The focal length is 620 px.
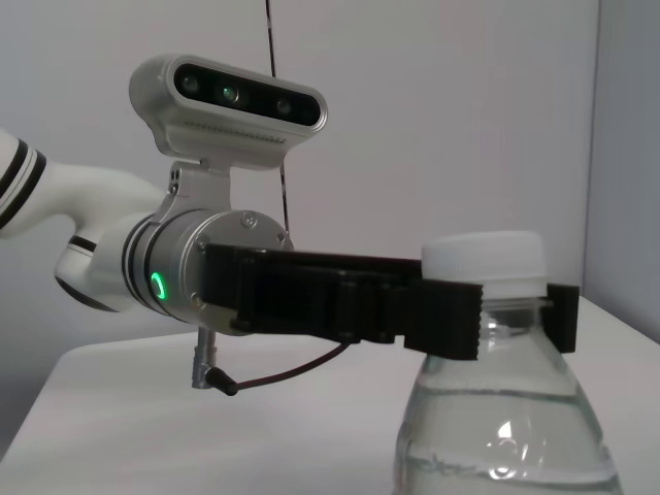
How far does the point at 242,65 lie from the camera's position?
0.65 metres

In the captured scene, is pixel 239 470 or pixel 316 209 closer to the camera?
pixel 239 470

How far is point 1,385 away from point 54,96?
1.056 feet

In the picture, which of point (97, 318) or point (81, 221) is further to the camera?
point (97, 318)

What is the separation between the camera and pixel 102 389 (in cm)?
59.2

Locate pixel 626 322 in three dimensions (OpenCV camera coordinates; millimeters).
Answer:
(325, 82, 707)

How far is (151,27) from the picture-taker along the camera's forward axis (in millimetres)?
620

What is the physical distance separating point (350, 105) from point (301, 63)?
68 mm

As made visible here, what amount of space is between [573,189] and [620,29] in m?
0.18

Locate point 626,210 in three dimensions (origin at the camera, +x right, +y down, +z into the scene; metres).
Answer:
(0.313, -0.041, 0.681)

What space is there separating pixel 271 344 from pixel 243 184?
178 millimetres

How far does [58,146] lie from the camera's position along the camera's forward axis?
2.085 ft

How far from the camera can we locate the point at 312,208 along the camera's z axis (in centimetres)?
70.7

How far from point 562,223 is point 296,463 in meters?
0.47

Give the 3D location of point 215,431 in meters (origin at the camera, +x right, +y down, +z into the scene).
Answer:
(-0.100, 0.150, 0.515)

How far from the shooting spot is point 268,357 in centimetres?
64.0

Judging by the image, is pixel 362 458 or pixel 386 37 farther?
pixel 386 37

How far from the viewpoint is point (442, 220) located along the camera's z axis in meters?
0.74

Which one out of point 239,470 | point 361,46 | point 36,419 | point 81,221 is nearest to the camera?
point 81,221

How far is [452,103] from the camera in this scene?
699mm

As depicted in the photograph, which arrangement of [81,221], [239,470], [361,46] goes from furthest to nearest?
1. [361,46]
2. [239,470]
3. [81,221]

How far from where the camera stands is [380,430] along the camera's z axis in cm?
50.4

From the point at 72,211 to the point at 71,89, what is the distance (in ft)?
1.04
